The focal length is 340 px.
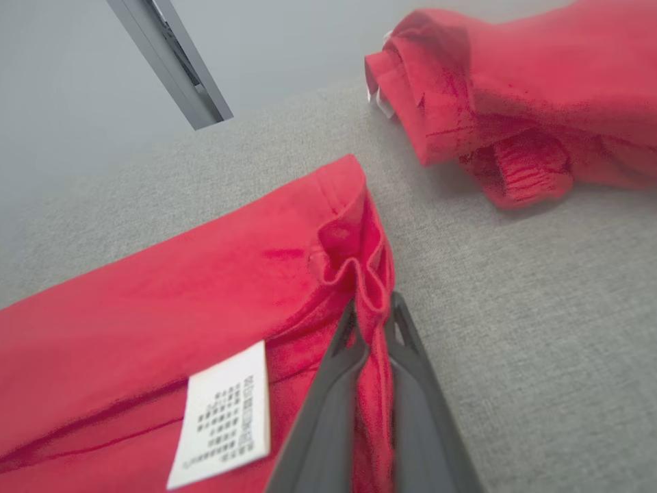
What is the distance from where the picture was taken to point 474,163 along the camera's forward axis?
0.454 ft

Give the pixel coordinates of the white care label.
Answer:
(224, 414)

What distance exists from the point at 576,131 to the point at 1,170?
796 mm

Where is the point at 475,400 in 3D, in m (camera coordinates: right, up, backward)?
(0.043, -0.045, -0.092)

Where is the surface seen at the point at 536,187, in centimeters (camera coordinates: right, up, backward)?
(7.8, 2.2, -12.0)

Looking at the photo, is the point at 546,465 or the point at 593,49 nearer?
the point at 546,465

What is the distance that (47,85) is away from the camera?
0.535 meters

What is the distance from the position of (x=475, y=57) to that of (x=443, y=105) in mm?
20

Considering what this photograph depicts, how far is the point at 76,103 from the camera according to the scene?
0.553 metres

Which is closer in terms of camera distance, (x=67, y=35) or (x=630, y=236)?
(x=630, y=236)

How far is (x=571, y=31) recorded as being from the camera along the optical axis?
0.139 metres

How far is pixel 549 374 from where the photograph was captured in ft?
0.290

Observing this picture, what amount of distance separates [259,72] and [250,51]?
0.094 ft

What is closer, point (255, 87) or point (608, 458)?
point (608, 458)

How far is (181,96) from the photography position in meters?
0.560

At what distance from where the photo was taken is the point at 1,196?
0.634 m

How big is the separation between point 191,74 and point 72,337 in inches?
20.09

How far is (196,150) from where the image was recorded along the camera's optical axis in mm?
273

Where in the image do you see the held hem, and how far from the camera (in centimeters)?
(569, 90), 10.4 centimeters
